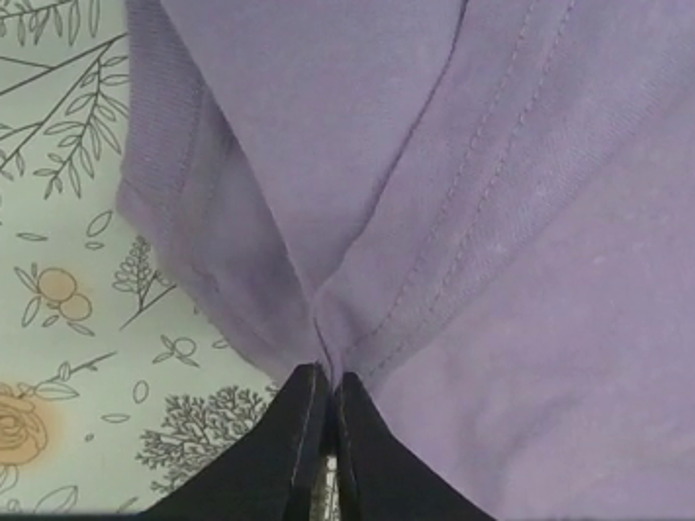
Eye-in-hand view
the spot at (605, 378) distance from viewpoint	8.1 inches
sensor-to-spot at (73, 226) distance	7.5 inches
the spot at (498, 467) depth from viewpoint	8.5 inches
